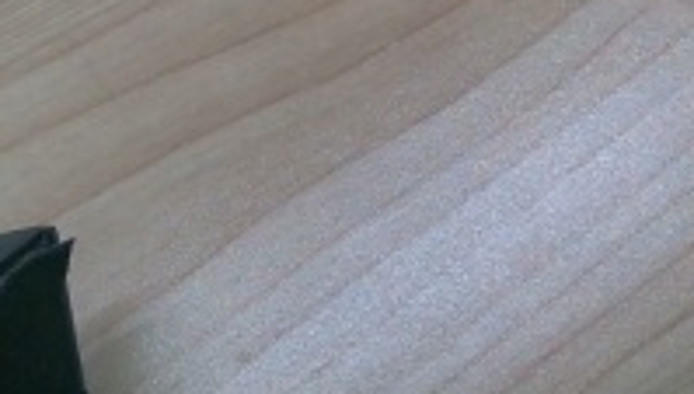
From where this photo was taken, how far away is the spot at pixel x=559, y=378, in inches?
3.6 inches

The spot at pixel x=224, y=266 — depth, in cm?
10.1 centimeters

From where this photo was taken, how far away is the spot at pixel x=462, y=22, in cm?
11.9 centimeters

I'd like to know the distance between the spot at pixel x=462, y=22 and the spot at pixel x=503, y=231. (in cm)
3.6 centimeters

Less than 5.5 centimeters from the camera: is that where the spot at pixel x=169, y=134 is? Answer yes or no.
no

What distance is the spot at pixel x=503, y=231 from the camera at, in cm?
10.2 centimeters

